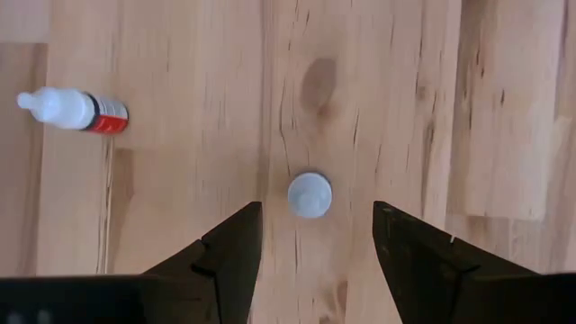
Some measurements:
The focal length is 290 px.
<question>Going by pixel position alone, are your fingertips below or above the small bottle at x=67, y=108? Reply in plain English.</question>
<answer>The fingertips appear below the small bottle at x=67, y=108 in the picture.</answer>
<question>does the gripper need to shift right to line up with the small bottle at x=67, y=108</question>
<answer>no</answer>
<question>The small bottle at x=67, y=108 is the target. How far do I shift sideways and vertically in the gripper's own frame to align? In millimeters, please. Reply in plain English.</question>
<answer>You'd move 108 millimetres left and 34 millimetres up.</answer>
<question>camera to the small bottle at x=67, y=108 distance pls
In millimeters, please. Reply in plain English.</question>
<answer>Close to 125 millimetres.</answer>
